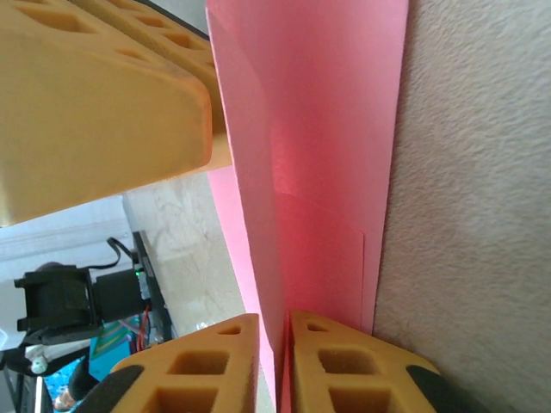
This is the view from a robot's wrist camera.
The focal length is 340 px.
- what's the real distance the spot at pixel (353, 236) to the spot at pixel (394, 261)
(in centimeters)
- ~1.2 cm
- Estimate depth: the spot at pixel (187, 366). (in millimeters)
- ~72 mm
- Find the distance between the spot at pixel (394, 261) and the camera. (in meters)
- ~0.069 m
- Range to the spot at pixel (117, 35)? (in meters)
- ~0.063 m
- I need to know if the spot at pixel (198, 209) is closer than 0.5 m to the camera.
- Yes
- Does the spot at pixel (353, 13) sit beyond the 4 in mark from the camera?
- No
